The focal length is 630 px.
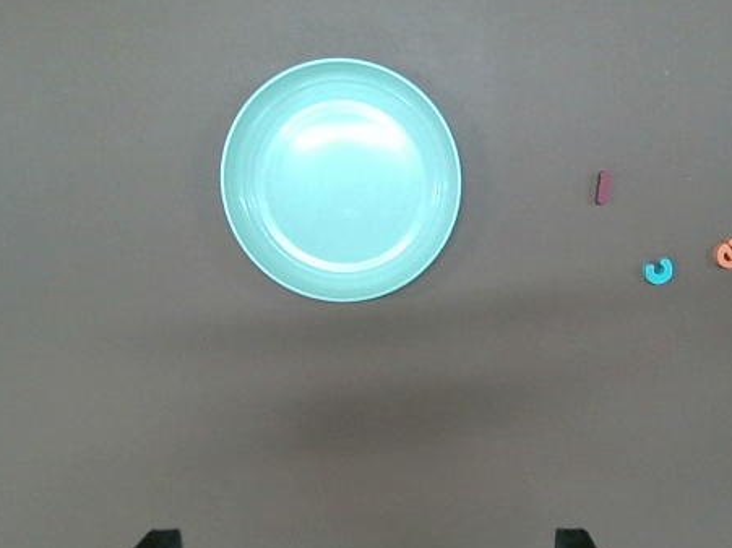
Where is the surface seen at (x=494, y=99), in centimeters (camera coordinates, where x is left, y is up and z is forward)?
(-10.9, 14.8, 53.4)

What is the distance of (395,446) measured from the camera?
22.93 inches

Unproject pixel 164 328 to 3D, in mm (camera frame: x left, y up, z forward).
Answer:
(179, -49, 573)

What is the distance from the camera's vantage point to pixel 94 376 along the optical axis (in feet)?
1.910

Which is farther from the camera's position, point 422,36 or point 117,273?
point 117,273

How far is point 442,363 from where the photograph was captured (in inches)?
22.41

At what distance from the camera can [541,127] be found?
536 millimetres

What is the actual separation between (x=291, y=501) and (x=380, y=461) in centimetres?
9.4

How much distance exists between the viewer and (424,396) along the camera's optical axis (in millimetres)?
575

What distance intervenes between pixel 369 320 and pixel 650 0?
1.183ft

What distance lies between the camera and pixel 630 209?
0.543m

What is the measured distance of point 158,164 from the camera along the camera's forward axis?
552 mm

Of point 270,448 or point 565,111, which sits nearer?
point 565,111

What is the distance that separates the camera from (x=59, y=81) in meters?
0.545

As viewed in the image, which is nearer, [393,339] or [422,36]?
[422,36]

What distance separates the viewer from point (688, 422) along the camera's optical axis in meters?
0.570

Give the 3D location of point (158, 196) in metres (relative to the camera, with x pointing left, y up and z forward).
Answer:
(0.177, 0.065, 0.557)

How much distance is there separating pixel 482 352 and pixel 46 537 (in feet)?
1.483

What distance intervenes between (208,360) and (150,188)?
0.520 ft

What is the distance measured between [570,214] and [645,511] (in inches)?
11.87

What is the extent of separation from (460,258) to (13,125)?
393 millimetres
